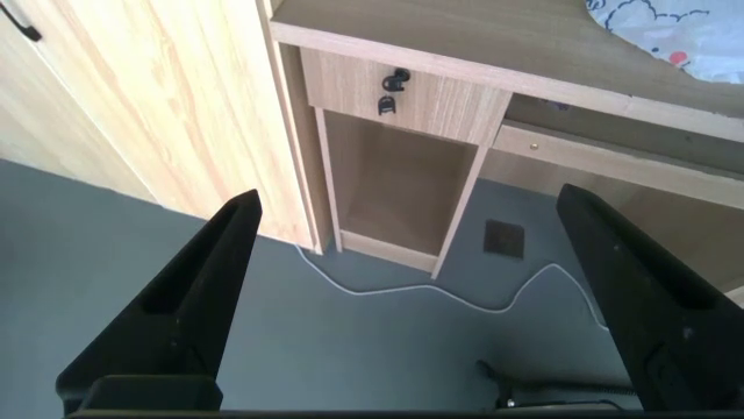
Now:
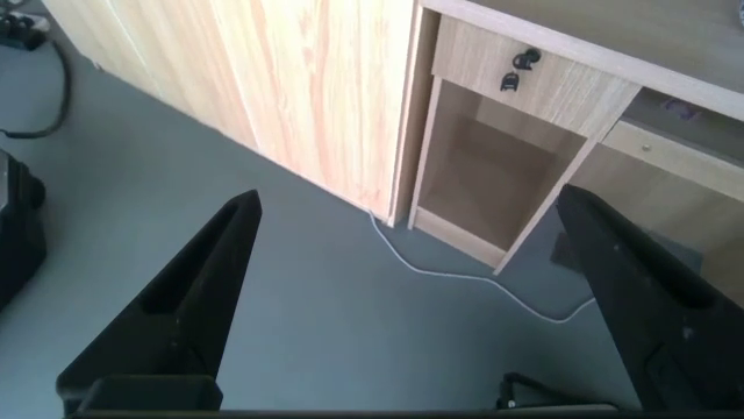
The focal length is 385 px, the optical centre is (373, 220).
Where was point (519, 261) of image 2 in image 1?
[452, 260]
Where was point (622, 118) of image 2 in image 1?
[504, 122]
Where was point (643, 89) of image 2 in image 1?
[514, 94]
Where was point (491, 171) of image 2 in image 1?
[407, 177]
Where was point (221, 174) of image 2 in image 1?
[125, 236]
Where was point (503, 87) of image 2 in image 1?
[382, 111]
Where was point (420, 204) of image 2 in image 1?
[342, 227]
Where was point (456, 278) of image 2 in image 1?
[396, 292]
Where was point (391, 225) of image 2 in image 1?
[319, 252]
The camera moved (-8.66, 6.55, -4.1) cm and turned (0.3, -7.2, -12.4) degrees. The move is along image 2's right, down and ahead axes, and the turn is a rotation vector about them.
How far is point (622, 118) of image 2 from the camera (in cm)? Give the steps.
Match in image 1: (504, 122)
Lens distortion: small
With the camera's turn undone = (504, 122) rotated by (-0.3, 7.2, 12.4) degrees = (579, 156)
Disparity in x = 579 - 622 = -43 px
Pixels from centre = 579 - 373 = 206 px
Depth = (focal length × move right - pixels from centre × move ahead) / disparity = (385 × (-8.66) - 206 × (-4.1)) / (-43) = (-3334.1 - (-844.6)) / (-43) = -2489.5 / (-43) = 57.9 cm
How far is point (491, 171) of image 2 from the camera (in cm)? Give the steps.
Match in image 1: (407, 177)
Lens distortion: small
With the camera's turn undone = (407, 177) rotated by (-0.3, 7.2, 12.4) degrees = (465, 192)
Disparity in x = 465 - 491 = -26 px
Pixels from centre = 465 - 373 = 92 px
Depth = (focal length × move right - pixels from centre × move ahead) / disparity = (385 × (-8.66) - 92 × (-4.1)) / (-26) = (-3334.1 - (-377.2)) / (-26) = -2956.9 / (-26) = 113.7 cm
